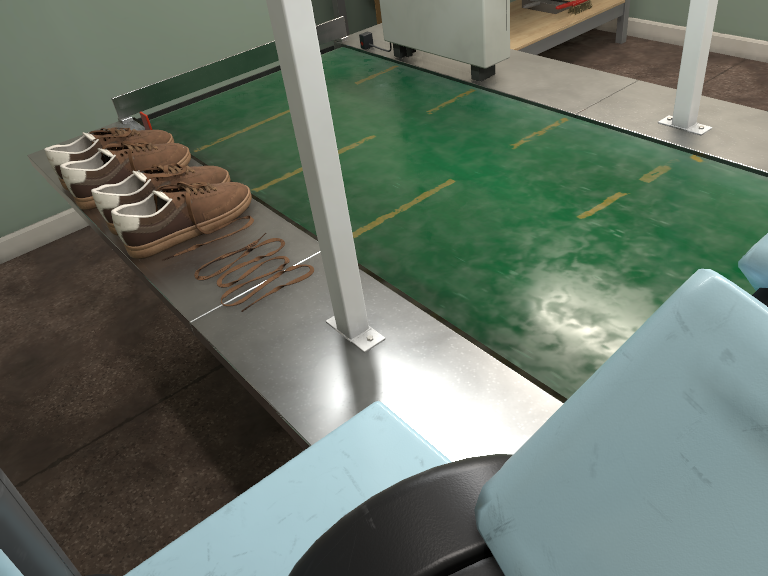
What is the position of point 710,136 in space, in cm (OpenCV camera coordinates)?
(65.1, -30.2, 133.9)

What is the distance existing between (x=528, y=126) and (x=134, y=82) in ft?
6.423

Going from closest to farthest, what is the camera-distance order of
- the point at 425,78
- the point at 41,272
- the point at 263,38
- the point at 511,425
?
1. the point at 511,425
2. the point at 425,78
3. the point at 41,272
4. the point at 263,38

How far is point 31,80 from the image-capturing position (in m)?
2.557

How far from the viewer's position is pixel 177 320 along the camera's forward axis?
91.24 inches

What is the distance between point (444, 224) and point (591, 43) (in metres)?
3.196

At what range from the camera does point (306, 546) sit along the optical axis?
39.3 cm

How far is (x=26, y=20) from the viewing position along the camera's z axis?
2.464m

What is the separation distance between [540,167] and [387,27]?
78.3 cm

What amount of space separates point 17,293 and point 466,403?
227.9 centimetres

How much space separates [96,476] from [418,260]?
121.4 cm

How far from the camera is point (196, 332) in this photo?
1062 mm

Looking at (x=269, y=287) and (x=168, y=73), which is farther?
(x=168, y=73)

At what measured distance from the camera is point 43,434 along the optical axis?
1.967m

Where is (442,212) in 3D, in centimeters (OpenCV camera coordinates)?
(10.9, -14.1, 125.0)

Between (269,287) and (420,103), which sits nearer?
(269,287)

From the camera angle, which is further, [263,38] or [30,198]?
[263,38]

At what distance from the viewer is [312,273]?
113.0cm

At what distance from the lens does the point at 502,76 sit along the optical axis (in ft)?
5.611

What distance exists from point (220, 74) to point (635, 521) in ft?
6.262

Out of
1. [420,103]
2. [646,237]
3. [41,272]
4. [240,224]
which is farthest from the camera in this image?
[41,272]

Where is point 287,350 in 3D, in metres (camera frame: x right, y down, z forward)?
(-0.142, 0.092, 0.988)

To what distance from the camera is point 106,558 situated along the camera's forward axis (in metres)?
1.617
